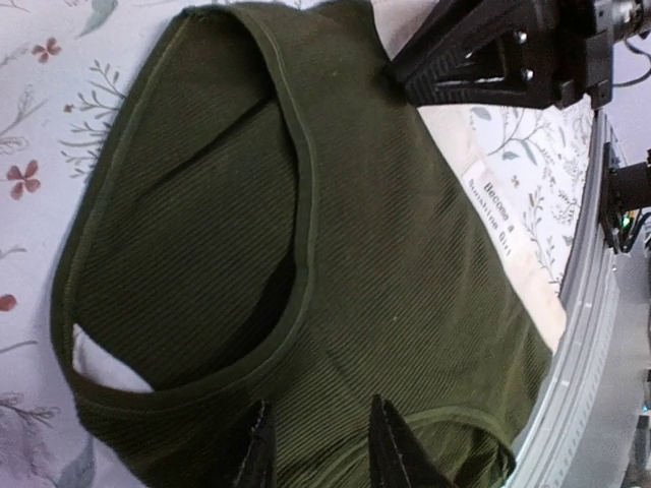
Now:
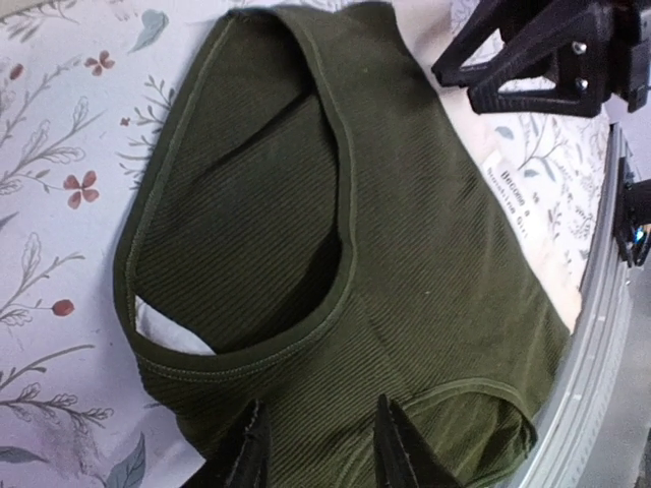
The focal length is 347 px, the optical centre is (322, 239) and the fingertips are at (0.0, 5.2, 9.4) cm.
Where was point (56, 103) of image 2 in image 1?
[2, 93]
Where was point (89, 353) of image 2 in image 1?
[33, 350]
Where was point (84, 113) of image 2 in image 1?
[29, 101]
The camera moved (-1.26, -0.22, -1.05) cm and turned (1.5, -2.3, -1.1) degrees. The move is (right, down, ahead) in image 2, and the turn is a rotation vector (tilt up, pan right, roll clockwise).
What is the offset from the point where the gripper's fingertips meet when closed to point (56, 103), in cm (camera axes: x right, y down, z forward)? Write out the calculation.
In image 1: (2, 93)
Lens distortion: too large to triangulate
Depth by eye ~ 10.0 cm
Right of the camera ~ -10.3 cm
Down from the camera ~ -5.3 cm
Offset = (right, down, depth) - fingertips = (-10.3, -5.3, 10.0) - (0.0, 5.2, 9.4) = (-10.3, -10.5, 0.6) cm
Would closing now pinch that exact spot? no
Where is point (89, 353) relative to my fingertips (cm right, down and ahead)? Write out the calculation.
In image 1: (33, 350)
Lens distortion: too large to triangulate
Depth by eye ~ 9.5 cm
Right of the camera ~ -7.9 cm
Down from the camera ~ 3.9 cm
Offset = (right, down, depth) - fingertips = (-7.9, 3.9, 9.5) - (0.0, 5.2, 9.4) = (-7.9, -1.3, 0.1) cm
Would closing now pinch that exact spot? no
